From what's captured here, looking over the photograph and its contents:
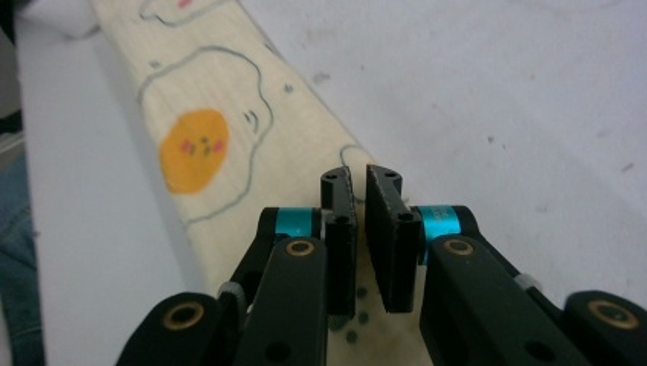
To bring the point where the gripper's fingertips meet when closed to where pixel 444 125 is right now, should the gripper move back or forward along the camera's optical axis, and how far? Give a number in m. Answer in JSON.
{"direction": "forward", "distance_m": 0.025}

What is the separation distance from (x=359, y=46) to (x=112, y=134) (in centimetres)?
14.3

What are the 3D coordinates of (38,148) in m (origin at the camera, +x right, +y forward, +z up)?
(-0.167, 0.193, 0.020)

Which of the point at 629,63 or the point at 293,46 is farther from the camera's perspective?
the point at 293,46

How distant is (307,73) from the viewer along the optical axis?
0.167 metres

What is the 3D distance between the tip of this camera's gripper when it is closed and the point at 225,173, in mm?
44

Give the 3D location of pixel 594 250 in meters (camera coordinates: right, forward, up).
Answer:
(0.087, 0.106, -0.022)

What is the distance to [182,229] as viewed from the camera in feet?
0.476

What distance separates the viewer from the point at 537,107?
0.132 m

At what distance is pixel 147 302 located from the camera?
0.134 meters

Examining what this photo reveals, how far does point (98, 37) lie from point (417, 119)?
228 millimetres

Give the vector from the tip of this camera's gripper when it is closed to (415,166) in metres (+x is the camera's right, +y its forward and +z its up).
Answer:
(0.028, 0.020, 0.013)

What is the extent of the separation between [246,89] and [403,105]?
2.84 inches

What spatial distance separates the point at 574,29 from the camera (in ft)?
0.471

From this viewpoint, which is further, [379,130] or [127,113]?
[127,113]

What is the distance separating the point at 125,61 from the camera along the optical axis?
18.7 cm

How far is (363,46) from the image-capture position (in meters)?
0.167

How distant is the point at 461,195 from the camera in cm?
12.3

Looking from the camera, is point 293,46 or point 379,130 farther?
point 293,46

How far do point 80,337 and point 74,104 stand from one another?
0.142m

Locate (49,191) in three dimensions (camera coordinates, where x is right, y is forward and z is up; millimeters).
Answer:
(-146, 176, -5)

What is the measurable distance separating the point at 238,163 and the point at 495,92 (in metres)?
0.109

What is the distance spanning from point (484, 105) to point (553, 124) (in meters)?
0.026

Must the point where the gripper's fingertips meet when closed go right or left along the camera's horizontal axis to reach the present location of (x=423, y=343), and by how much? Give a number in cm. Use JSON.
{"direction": "right", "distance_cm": 1.9}

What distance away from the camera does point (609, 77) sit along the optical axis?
0.131 m

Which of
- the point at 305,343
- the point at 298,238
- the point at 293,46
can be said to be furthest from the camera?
the point at 293,46

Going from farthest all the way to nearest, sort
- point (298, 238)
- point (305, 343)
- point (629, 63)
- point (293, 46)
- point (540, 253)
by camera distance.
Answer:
1. point (293, 46)
2. point (629, 63)
3. point (540, 253)
4. point (298, 238)
5. point (305, 343)
